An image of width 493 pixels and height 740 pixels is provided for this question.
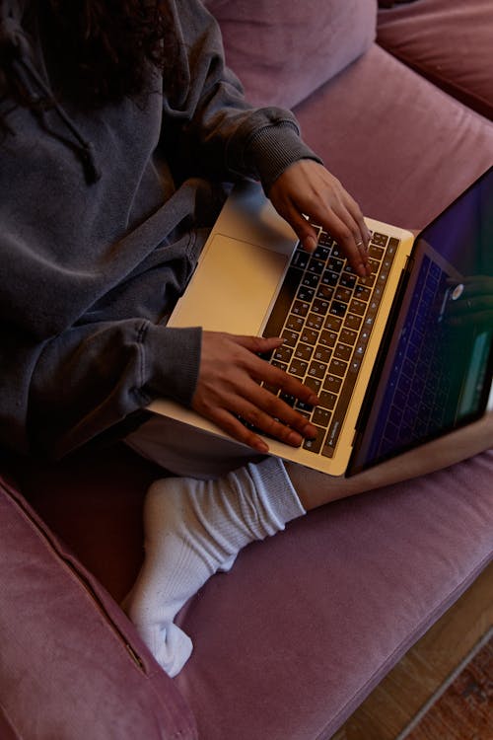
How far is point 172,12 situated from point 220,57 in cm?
13

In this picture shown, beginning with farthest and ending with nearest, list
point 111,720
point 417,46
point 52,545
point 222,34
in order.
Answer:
point 417,46 → point 222,34 → point 52,545 → point 111,720

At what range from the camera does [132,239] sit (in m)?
0.77

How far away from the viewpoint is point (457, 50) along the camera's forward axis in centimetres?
124

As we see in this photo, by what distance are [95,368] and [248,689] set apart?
15.7 inches

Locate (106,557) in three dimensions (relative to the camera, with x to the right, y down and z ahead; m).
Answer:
(-0.17, 0.23, 0.82)

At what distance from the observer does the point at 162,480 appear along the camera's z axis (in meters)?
0.82

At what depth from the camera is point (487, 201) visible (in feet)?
2.72

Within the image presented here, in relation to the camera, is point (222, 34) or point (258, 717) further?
point (222, 34)

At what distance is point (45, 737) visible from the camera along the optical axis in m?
0.58

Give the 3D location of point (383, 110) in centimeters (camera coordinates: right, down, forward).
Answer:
(23, -44, 114)

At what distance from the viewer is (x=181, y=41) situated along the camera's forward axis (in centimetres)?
79

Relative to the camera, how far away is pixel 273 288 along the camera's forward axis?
0.82 m

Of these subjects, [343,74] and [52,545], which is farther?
[343,74]

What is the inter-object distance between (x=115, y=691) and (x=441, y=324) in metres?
0.51

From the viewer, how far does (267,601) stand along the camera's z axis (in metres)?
0.80

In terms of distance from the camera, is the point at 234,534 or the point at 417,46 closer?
the point at 234,534

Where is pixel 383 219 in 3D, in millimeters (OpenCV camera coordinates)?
(214, -235, 1046)

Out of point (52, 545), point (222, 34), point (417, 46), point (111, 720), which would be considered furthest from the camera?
point (417, 46)

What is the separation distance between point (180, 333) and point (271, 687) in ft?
1.35

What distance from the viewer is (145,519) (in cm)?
81

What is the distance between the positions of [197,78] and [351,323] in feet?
1.22

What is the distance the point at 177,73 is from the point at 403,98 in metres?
0.51
